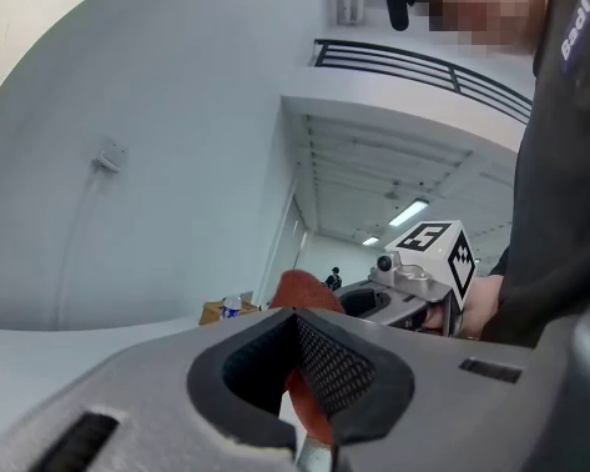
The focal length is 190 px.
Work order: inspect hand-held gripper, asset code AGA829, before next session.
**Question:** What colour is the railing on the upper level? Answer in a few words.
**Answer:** Black or dark grey.

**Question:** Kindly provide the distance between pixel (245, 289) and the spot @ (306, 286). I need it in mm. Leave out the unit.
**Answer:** 1619

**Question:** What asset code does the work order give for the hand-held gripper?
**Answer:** The work order gives the asset code AGA829.

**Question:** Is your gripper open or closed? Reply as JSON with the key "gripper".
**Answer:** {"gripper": "closed"}

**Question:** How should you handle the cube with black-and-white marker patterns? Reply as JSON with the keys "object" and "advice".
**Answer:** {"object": "cube with black-and-white marker patterns", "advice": "Avoid bumping it or covering its patterned faces, and leave it attached to the device it is mounted on."}

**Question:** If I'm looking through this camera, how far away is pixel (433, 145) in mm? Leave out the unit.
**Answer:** 1434

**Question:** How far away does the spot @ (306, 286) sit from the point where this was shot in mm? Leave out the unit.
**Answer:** 141

